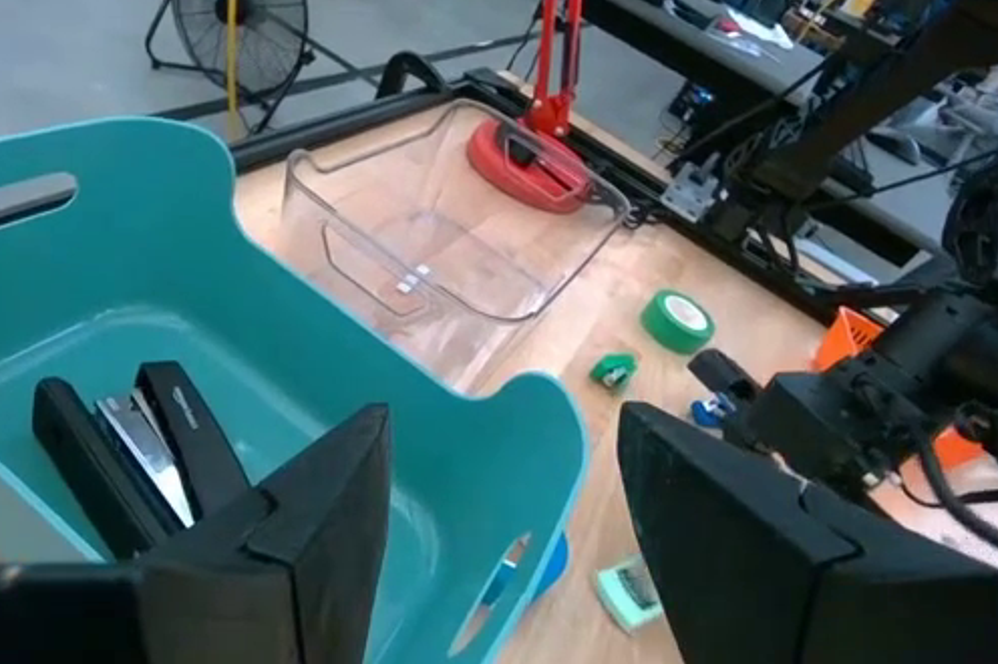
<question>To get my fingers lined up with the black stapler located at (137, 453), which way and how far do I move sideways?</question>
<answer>145 mm left, approximately.</answer>
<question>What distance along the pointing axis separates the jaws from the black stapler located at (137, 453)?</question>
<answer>Approximately 150 mm.</answer>
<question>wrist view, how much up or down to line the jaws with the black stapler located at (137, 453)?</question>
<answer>I'd say 102 mm down.</answer>
